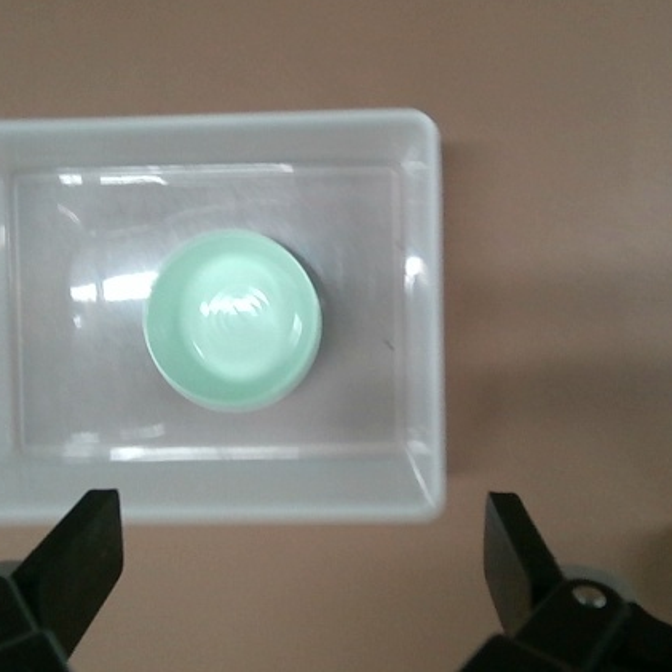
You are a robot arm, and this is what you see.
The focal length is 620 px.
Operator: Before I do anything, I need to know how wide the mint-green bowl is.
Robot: The mint-green bowl is roughly 0.127 metres across.
